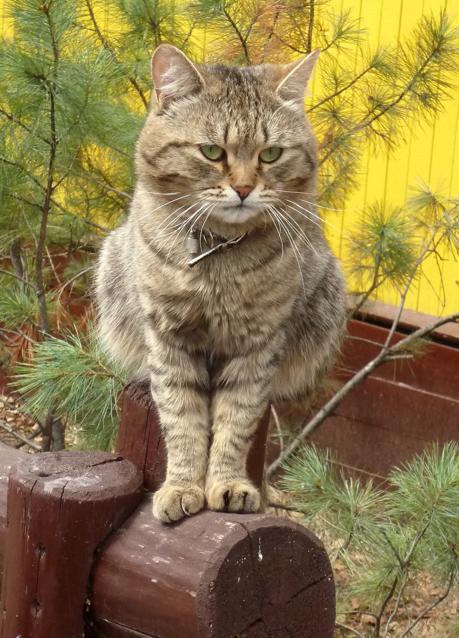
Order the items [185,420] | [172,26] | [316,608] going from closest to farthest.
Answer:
1. [316,608]
2. [185,420]
3. [172,26]

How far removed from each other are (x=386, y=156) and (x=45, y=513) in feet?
8.76

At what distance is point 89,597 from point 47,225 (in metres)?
1.68

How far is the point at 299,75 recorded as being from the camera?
82.6 inches

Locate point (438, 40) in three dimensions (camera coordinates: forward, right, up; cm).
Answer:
(271, 61, 82)

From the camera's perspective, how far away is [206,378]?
81.2 inches

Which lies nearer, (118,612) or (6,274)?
(118,612)

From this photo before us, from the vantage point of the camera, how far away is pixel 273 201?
6.48 feet

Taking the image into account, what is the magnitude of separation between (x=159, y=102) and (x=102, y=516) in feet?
3.05

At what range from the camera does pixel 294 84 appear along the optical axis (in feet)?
6.88

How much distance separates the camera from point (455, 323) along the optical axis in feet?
12.1

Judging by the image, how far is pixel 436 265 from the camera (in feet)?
12.5

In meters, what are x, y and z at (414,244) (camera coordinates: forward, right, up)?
(2.95, 0.59, 0.24)

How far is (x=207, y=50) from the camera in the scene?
9.72 feet

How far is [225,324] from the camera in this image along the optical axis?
2007mm

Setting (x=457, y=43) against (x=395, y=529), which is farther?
(x=457, y=43)

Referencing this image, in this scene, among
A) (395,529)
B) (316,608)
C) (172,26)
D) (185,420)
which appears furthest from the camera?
(172,26)

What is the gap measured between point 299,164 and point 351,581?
174 cm

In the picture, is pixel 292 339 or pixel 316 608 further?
pixel 292 339

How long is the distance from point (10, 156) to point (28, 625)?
133 cm

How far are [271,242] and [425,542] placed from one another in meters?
0.80

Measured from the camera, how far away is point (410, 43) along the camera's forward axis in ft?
9.42

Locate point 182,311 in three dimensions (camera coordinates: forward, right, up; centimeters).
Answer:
(200, -10, 2)
